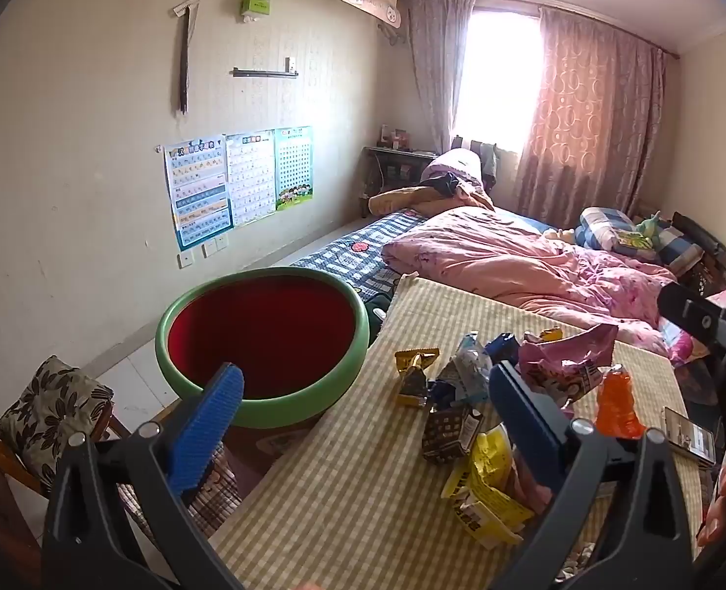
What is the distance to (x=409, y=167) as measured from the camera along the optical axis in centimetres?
271.5

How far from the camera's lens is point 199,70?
3.309 feet

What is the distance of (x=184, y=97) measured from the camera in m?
1.016

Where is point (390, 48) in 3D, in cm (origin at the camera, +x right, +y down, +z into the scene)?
(26.3, -244.4, 225.3)

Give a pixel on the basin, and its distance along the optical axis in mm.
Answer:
(266, 286), 406 mm

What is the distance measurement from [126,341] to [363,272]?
128.3 cm

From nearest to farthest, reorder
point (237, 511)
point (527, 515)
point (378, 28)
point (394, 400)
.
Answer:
1. point (527, 515)
2. point (237, 511)
3. point (394, 400)
4. point (378, 28)

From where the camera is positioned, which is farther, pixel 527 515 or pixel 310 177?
pixel 310 177

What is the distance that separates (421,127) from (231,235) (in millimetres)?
2078

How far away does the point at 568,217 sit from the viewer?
2.204 m

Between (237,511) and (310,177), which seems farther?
(310,177)

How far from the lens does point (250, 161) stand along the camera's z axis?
157.7 cm

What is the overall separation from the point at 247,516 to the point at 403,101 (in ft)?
10.396

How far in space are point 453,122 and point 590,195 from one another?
4.678 feet

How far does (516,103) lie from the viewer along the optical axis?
201.3cm

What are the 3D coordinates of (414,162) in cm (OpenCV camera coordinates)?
(48.8, -125.7, 266.1)

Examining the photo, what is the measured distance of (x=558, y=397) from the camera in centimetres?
27.1

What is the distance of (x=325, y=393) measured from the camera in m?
0.248
